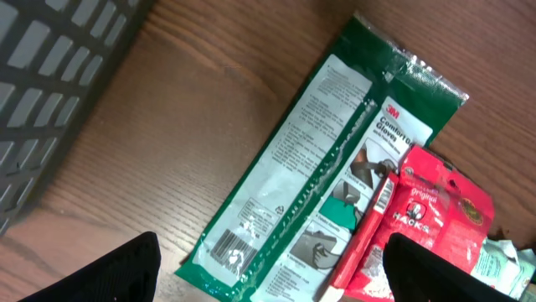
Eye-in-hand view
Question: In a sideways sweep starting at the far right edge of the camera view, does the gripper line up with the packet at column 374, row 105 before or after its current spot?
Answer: Before

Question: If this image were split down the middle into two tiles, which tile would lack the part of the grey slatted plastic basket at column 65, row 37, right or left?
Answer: Right

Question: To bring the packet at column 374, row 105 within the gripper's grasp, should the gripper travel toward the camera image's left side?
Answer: No

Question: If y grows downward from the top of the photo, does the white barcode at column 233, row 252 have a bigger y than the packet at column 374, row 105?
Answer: Yes

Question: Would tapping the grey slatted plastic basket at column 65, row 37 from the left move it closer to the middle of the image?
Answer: Yes

